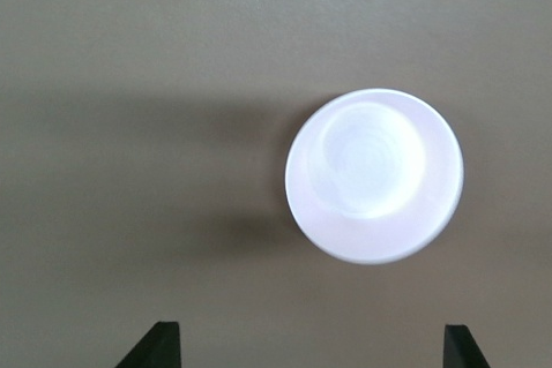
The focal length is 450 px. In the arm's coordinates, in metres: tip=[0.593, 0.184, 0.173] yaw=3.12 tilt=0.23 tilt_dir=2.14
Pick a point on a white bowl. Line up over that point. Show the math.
White bowl: at (375, 170)
Where the gripper would land: (297, 189)
Error right in the picture ≈ 0.060 m
Error up in the picture ≈ 0.007 m
Picture right, in the arm's axes = (cos(yaw), sin(yaw)) = (cos(3.12), sin(3.12)) = (-1.000, 0.022)
Picture up, in the arm's axes = (-sin(yaw), cos(yaw)) = (-0.022, -1.000)
Move = error right · picture right + error up · picture up = 0.060 · (-1.000, 0.022) + 0.007 · (-0.022, -1.000) = (-0.060, -0.006) m
Target = tip + move = (0.593, 0.184) + (-0.060, -0.006) = (0.533, 0.178) m
Distance to move = √((-0.060)² + (-0.006)²) = 0.060 m
Lined up before moving (within 0.02 m)? 0.060 ≥ 0.02, so no
